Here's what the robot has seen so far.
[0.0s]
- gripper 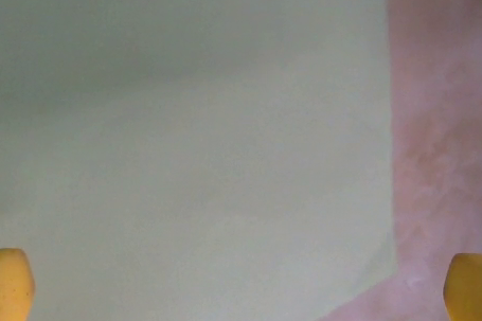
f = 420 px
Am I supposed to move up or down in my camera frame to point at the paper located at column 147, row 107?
Go up to aim at the paper located at column 147, row 107.
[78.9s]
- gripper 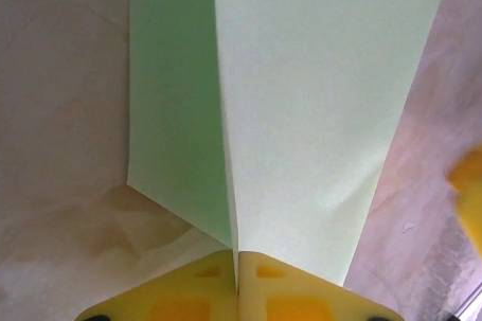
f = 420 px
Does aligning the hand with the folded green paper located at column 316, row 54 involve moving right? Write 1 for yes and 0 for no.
1
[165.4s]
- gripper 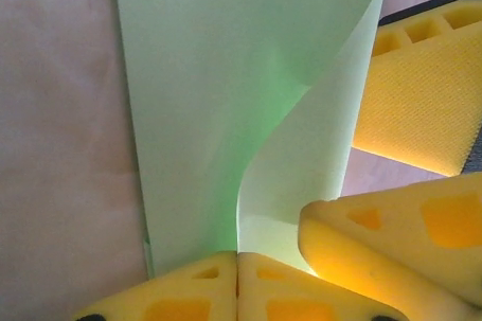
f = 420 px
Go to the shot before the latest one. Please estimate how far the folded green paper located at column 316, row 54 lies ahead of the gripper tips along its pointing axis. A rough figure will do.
I'd say 3 cm.
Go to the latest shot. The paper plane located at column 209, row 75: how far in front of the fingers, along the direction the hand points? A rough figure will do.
Roughly 2 cm ahead of the tips.
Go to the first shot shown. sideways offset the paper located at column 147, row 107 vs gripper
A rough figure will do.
Best guess: 3 cm to the left.
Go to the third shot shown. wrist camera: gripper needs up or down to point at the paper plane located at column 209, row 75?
It's up.
